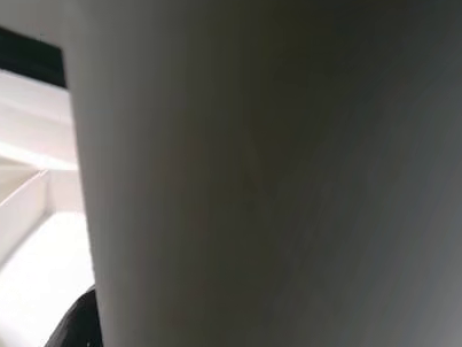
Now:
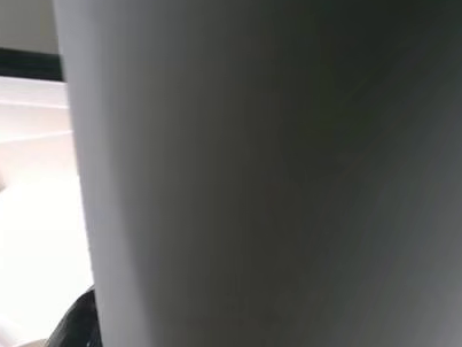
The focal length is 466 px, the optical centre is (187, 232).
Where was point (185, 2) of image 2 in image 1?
out of view
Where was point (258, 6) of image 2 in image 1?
out of view
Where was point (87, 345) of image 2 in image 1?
on the gripper
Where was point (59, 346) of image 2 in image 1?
on the gripper
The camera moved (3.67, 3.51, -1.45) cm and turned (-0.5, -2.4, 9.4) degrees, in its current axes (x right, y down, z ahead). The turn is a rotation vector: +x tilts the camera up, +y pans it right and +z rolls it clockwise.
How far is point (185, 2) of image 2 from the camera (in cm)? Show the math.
Match in image 1: out of view, so can't triangulate
Estimated depth ≈ 4.2 cm
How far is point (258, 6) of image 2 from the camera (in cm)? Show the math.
Match in image 1: out of view, so can't triangulate
Estimated depth ≈ 4.0 cm
